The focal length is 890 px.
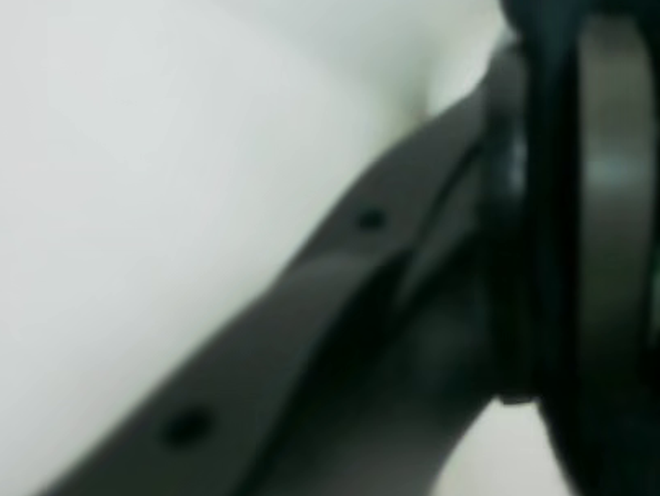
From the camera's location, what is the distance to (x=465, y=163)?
3.85 inches

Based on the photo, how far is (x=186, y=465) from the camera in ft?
0.22

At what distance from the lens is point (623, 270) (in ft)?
0.29

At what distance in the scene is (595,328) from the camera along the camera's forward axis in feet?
0.31

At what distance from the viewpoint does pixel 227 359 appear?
2.94 inches

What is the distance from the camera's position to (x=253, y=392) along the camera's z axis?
71 millimetres
